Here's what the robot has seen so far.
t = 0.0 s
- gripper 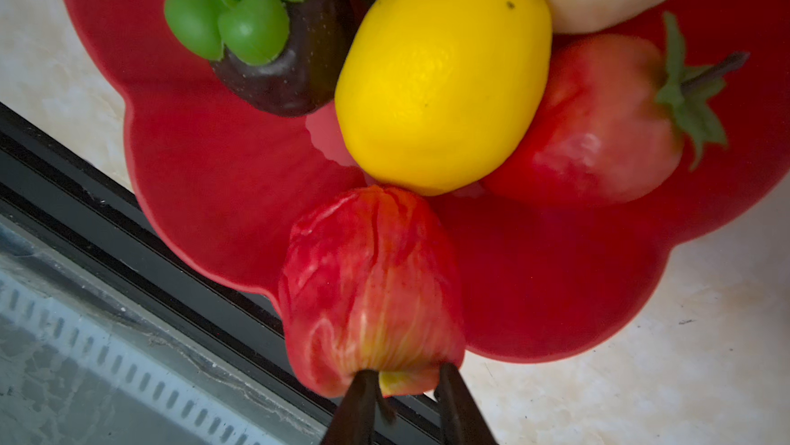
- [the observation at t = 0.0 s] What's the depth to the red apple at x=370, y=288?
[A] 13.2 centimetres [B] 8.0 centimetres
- B
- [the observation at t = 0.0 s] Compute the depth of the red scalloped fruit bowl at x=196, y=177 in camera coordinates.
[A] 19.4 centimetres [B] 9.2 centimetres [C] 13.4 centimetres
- C
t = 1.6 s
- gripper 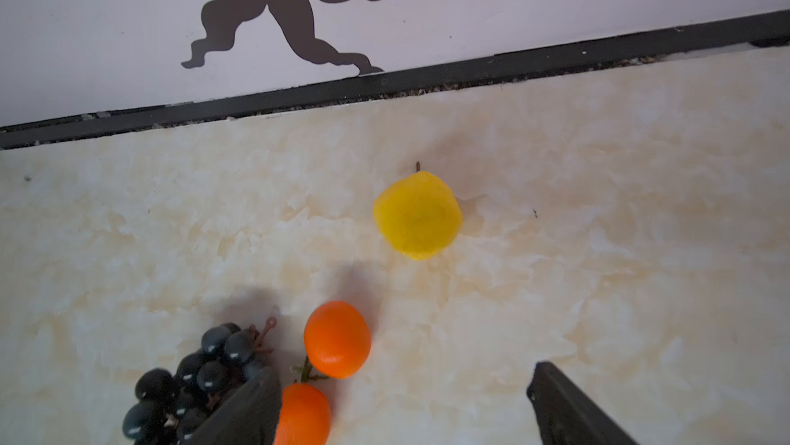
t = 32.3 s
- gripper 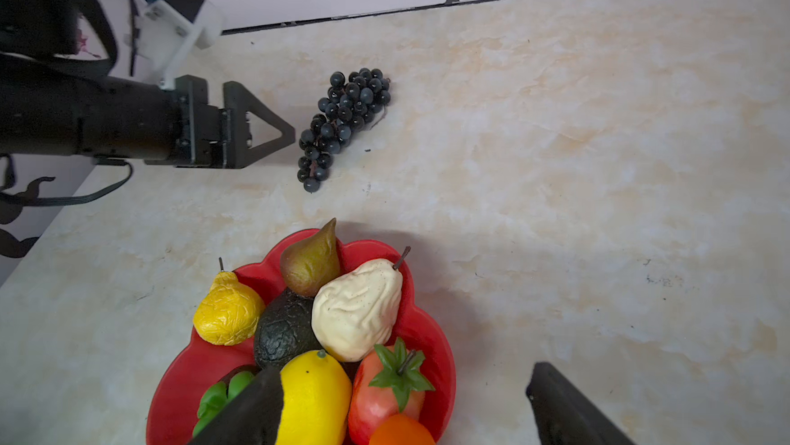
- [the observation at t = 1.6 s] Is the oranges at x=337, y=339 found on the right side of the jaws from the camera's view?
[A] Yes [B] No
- B
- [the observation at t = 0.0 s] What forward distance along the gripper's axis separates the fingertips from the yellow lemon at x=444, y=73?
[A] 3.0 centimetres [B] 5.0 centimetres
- A
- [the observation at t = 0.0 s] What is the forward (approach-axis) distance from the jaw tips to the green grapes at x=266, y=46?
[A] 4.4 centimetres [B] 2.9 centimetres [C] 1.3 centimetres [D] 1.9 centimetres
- A
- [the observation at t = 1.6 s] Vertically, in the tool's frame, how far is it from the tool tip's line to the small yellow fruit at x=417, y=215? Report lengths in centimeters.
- up: 0.6 centimetres
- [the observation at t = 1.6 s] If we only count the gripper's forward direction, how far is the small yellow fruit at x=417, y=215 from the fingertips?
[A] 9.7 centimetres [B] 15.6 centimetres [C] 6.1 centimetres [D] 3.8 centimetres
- A
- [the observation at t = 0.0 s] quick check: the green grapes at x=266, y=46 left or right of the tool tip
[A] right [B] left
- B
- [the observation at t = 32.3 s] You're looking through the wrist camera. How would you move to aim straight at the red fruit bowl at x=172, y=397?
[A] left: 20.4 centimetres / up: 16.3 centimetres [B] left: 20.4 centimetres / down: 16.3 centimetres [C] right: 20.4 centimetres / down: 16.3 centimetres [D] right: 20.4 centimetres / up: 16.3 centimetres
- B
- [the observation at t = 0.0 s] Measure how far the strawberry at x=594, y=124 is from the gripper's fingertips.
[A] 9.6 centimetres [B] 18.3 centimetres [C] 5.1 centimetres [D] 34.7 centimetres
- A
